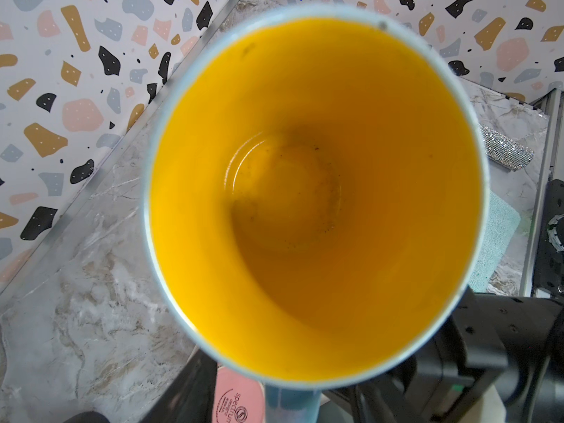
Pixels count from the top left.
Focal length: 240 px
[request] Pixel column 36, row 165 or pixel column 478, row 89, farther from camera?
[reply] pixel column 478, row 89
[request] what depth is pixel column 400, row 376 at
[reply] approx. 9.5 centimeters
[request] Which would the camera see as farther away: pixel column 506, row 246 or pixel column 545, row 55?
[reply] pixel column 545, row 55
